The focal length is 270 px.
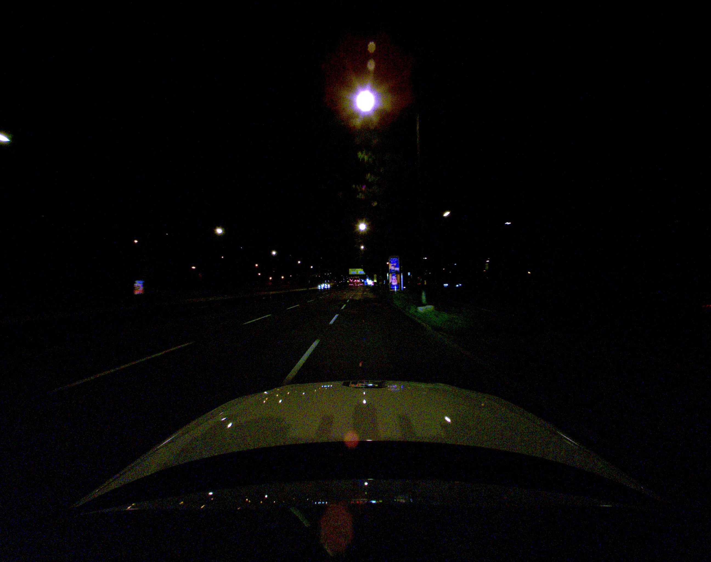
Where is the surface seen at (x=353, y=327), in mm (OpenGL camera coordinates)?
(-226, -1597, -8995)

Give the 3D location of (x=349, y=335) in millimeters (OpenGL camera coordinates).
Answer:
(-302, -1566, -7549)

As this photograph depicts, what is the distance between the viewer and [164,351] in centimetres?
578

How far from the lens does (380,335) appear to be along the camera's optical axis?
7.59 metres

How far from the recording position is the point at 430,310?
9772 millimetres

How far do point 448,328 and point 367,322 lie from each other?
9.90 feet

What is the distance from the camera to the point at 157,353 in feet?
18.4

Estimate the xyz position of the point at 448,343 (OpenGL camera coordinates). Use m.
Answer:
(2.14, -1.55, -6.50)

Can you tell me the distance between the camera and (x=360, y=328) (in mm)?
8780

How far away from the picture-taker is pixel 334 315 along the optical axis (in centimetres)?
1216

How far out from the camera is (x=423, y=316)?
10.3 m

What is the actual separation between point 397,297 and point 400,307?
5.22 metres

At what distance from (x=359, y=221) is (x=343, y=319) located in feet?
28.9

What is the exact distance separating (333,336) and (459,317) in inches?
167

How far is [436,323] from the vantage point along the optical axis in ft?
29.2

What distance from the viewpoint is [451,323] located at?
836cm
